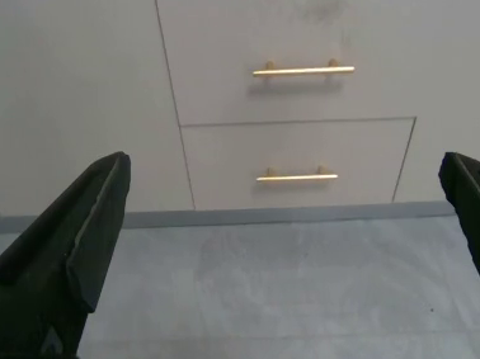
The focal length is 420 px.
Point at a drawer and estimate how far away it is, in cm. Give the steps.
Location: (356, 149)
Endpoints: (189, 168), (401, 160)
Size in pixels = √((401 - 189)² + (168 - 160)²) = 212 px
Real size ≈ 38.7 cm
Depth = focal length × real size / size in pixels = 420 × 38.7 / 212 = 76.7 cm
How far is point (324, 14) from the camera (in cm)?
57.0
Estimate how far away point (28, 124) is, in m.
0.685
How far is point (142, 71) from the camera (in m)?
0.627
